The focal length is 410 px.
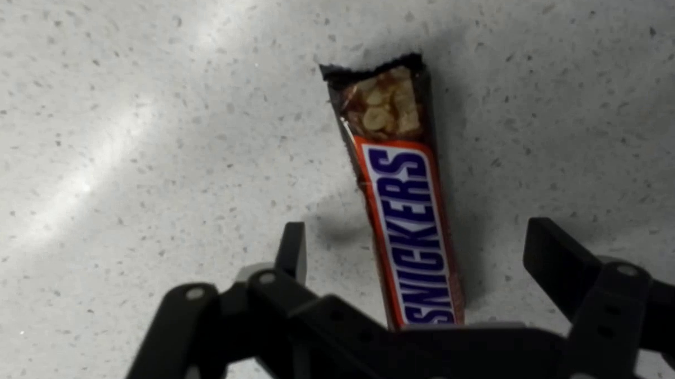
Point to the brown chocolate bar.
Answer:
[408, 216]

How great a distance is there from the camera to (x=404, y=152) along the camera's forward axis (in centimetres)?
13.6

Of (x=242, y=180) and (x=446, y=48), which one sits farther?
(x=242, y=180)

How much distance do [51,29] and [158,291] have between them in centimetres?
11.4

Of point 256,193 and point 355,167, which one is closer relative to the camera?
point 355,167

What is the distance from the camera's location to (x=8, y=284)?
192mm

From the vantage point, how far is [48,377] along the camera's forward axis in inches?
8.26

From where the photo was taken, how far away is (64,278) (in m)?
0.188

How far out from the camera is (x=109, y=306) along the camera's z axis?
0.630 feet

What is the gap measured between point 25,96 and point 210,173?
7.7 centimetres

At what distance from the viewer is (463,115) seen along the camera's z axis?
15.1 cm

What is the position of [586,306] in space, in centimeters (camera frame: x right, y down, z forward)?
(5.5, 2.6, 9.0)

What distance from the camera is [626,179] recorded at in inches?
6.07

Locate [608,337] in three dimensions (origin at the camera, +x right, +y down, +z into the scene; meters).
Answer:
(0.055, 0.030, 0.083)

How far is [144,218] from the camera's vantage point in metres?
0.175

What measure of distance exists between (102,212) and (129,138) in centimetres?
3.7

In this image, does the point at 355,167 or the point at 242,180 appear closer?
the point at 355,167

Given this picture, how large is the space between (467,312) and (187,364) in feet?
0.428
